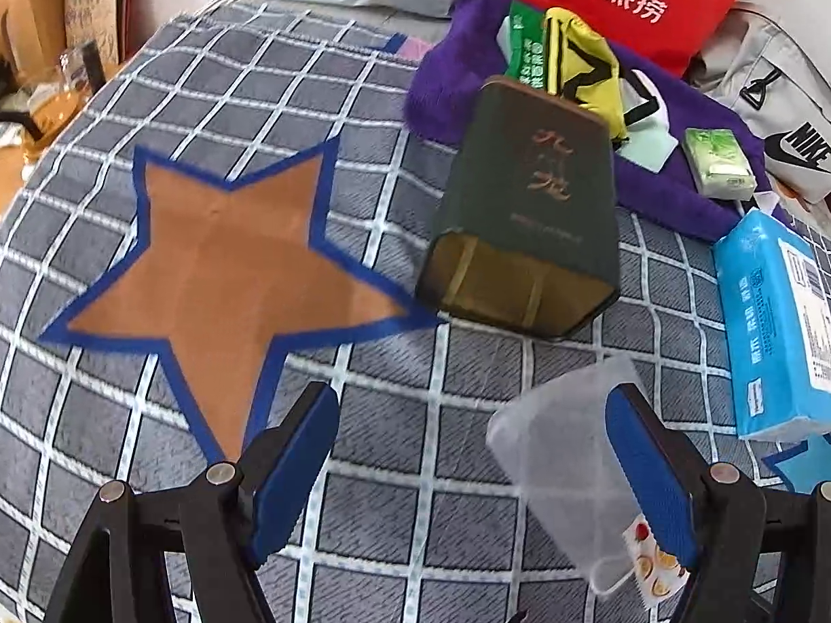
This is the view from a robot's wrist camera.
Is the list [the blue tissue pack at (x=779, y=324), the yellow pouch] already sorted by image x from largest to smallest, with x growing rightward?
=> yes
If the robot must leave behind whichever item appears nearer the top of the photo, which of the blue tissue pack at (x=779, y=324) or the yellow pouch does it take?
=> the blue tissue pack
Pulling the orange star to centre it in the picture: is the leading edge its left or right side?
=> right
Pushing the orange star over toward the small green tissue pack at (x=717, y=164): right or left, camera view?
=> right
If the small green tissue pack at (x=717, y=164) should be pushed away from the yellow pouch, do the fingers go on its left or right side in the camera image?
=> left
